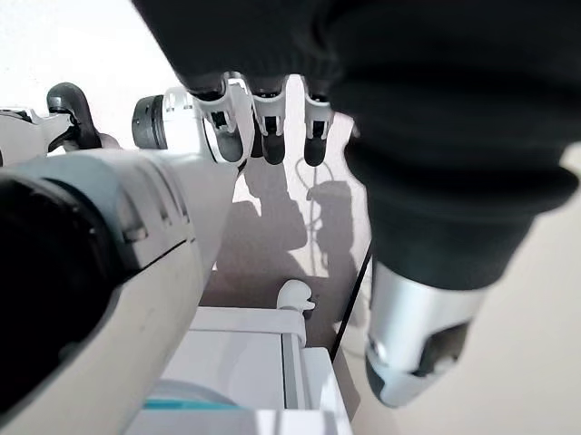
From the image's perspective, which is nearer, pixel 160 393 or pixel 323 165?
pixel 160 393

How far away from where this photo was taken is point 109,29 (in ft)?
1.80

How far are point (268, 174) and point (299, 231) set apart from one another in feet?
0.56

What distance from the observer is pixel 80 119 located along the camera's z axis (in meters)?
0.56

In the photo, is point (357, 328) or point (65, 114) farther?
point (357, 328)

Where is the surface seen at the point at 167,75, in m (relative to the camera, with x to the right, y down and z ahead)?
(-0.242, -0.339, 0.584)

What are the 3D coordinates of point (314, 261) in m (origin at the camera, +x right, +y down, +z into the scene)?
(0.084, 0.061, 0.787)

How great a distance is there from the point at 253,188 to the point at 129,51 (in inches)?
14.26

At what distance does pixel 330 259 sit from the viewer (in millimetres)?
784

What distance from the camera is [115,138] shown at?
2.066 ft

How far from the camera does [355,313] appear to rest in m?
0.85

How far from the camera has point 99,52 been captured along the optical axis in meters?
0.56

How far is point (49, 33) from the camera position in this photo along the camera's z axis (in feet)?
1.80

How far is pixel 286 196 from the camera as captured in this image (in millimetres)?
714

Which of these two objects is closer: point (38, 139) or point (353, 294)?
point (38, 139)

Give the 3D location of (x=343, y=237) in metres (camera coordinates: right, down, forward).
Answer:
(0.160, -0.005, 0.759)

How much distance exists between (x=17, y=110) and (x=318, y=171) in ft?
1.78

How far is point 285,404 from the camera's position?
506 millimetres

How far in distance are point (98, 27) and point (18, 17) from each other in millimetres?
151

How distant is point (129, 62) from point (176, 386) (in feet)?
2.09

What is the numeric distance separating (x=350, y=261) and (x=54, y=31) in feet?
2.69
